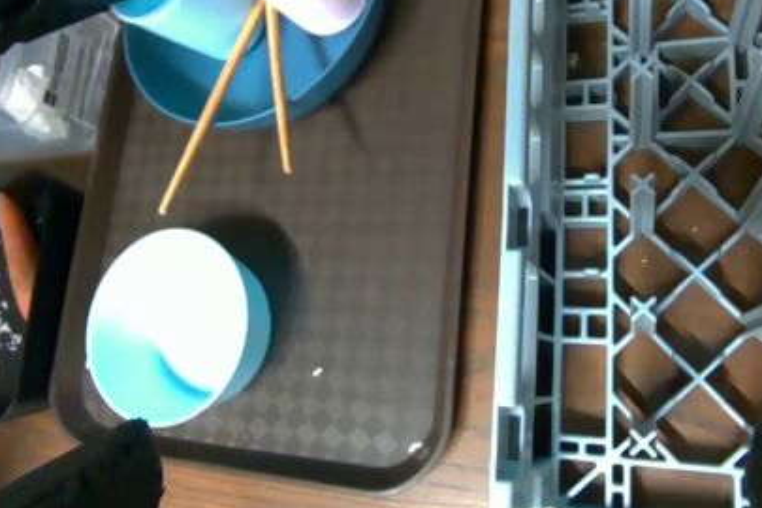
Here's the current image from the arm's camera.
1. In the image from the wrist camera, what shift lines the gripper up on the light-blue cup located at (192, 2) (centimetres)? Reply in plain English.
16 cm to the left and 5 cm up, then it's aligned.
